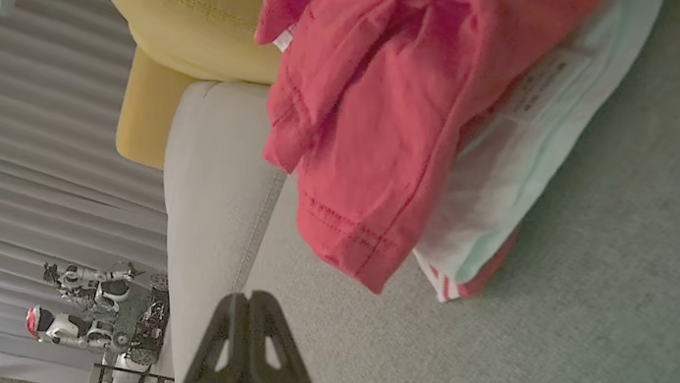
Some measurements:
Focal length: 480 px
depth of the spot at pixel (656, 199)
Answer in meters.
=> roughly 0.15 m
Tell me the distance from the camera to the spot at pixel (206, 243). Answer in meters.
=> roughly 0.77 m
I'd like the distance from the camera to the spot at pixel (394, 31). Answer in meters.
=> roughly 0.17 m
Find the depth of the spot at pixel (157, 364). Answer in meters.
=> roughly 3.19 m
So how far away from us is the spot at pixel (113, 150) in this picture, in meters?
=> roughly 3.59 m
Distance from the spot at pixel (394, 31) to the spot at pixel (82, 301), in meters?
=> roughly 3.90 m
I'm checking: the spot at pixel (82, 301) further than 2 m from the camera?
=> yes
